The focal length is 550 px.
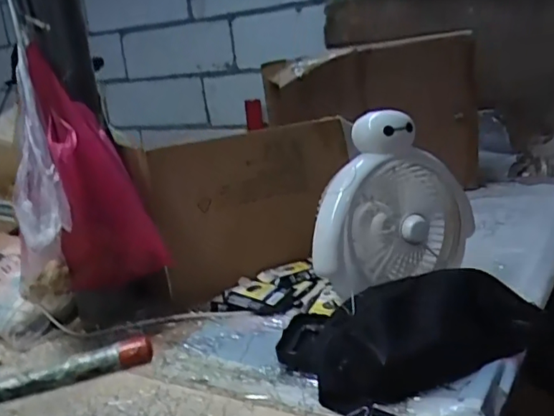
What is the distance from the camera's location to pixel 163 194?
0.89 metres

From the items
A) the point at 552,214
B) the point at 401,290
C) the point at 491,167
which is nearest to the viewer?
the point at 401,290

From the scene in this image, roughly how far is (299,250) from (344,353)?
0.35 meters

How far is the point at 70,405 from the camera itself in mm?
656

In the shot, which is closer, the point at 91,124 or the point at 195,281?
the point at 91,124

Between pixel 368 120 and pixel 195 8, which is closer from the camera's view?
pixel 368 120

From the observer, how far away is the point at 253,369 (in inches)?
26.74

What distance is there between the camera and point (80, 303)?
84.6 centimetres

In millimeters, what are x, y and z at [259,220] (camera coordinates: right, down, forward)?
(-28, 20, 902)

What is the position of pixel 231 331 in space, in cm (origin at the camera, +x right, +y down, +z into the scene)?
(-6.5, 17.4, 78.8)

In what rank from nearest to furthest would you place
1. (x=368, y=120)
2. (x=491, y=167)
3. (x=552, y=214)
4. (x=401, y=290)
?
(x=401, y=290), (x=368, y=120), (x=552, y=214), (x=491, y=167)

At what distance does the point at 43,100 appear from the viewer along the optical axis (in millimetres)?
747

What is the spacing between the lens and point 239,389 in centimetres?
64.3

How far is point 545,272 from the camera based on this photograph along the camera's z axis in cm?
86.7

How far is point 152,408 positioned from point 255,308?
0.786 feet

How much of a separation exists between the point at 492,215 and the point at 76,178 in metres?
0.81

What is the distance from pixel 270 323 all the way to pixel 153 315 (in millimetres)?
191

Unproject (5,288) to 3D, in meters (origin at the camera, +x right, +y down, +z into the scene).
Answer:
(-0.406, 0.121, 0.842)

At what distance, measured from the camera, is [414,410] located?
561 millimetres

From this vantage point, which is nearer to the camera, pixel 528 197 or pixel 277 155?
pixel 277 155

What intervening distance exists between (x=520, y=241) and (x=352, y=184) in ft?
1.39

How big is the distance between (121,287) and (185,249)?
0.16 meters

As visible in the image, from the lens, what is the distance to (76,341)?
80.7cm
